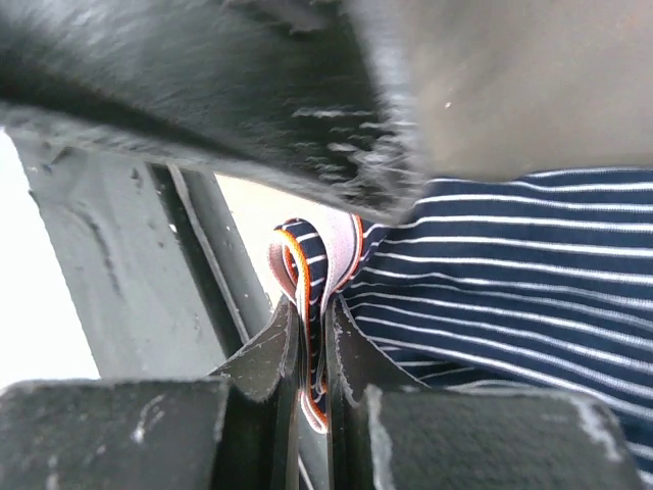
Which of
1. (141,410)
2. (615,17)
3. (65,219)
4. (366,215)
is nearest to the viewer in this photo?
(141,410)

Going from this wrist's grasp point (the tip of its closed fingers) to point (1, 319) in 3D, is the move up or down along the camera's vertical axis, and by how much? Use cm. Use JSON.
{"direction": "down", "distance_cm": 3.8}

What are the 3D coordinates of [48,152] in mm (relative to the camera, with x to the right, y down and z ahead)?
(-179, -62, 254)

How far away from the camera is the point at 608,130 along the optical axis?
11.5 cm

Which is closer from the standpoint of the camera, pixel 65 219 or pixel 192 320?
pixel 192 320

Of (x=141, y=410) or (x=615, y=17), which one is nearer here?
(x=141, y=410)

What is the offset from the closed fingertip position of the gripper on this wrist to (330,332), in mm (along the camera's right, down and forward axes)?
(5, 2, -44)

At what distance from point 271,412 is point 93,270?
24.9cm

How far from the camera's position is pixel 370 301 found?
0.152m

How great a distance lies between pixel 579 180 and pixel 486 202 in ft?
0.090

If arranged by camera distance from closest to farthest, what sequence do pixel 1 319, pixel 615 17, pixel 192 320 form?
pixel 615 17, pixel 192 320, pixel 1 319

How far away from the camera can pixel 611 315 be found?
0.119m

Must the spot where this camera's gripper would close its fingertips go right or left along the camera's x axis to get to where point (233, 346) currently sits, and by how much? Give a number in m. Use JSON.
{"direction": "left", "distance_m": 0.045}

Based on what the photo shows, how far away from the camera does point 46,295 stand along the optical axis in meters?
0.286

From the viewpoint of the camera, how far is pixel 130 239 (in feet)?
0.756

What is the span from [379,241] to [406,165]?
0.071 m

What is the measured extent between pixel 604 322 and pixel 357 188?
99 mm

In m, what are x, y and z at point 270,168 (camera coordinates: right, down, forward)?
(-0.009, -0.012, 0.062)

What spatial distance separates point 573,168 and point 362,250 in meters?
0.069

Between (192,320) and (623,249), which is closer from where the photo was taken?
(623,249)

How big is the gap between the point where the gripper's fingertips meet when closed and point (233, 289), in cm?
7.7

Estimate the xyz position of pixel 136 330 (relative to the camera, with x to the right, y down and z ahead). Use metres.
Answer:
(-0.113, 0.049, 0.236)

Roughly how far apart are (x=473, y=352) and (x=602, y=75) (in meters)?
0.092

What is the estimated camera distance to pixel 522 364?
126 mm

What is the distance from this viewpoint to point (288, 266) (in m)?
0.119

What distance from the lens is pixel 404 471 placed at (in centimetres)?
3.0

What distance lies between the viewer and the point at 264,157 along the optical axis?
0.061 metres
